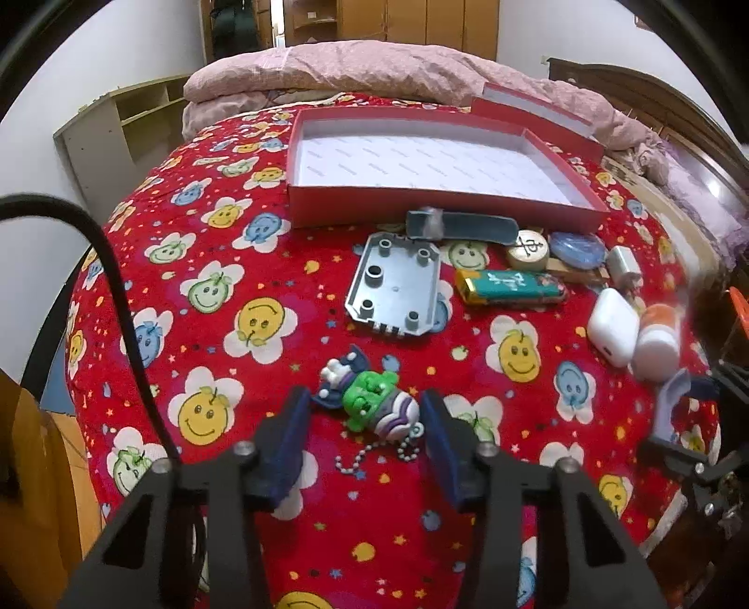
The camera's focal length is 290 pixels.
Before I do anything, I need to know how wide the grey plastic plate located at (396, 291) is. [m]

0.047 m

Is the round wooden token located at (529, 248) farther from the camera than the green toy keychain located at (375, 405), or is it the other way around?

the round wooden token

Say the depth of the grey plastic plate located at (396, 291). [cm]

15.6 cm

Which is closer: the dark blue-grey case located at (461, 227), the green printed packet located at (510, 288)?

the green printed packet

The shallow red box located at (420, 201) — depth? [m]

0.166 m

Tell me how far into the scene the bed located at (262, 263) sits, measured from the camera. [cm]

16.9 cm

